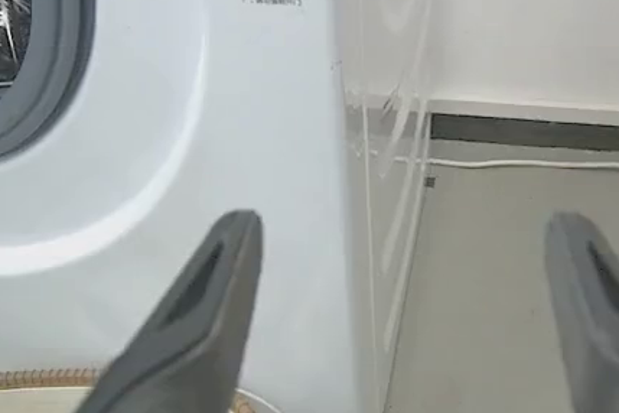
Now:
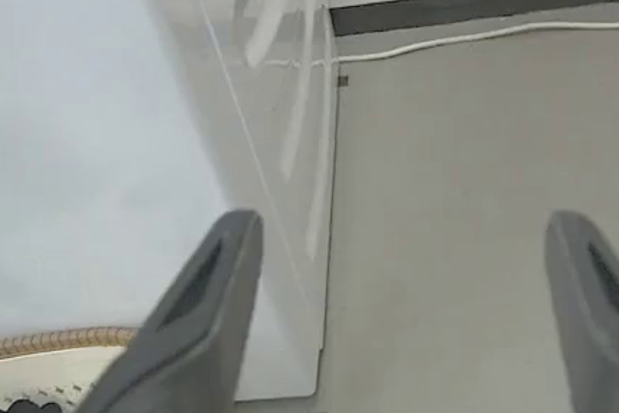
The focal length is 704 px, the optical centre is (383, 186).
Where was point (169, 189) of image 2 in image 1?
[301, 272]
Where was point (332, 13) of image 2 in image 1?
[433, 118]
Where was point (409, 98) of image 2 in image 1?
[491, 211]
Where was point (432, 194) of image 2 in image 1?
[500, 307]
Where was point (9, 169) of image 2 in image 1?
[171, 228]
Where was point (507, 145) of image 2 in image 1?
hidden
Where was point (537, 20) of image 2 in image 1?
out of view
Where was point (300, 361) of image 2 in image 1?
out of view
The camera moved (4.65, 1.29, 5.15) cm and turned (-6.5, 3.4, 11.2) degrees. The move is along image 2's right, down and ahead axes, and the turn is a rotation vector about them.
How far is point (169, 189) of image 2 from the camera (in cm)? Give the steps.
In image 1: (301, 272)
Lens distortion: small
Corrected for the turn = (301, 272) rotated by (6.5, -3.4, -11.2) degrees = (270, 211)
Disparity in x = 270 - 169 = 101 px
Pixels from centre = 270 - 383 = -113 px
Depth = (focal length * move right - pixels from centre * move ahead) / disparity = (704 * 4.65 - (-113) * 5.15) / 101 = (3273.6 - (-581.95)) / 101 = 3855.55 / 101 = 38.2 cm
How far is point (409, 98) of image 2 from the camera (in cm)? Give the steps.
In image 1: (491, 211)
Lens distortion: small
Corrected for the turn = (491, 211) rotated by (6.5, -3.4, -11.2) degrees = (444, 114)
Disparity in x = 444 - 409 = 35 px
Pixels from centre = 444 - 383 = 61 px
Depth = (focal length * move right - pixels from centre * move ahead) / disparity = (704 * 4.65 - 61 * 5.15) / 35 = (3273.6 - 314.15) / 35 = 2959.45 / 35 = 84.6 cm
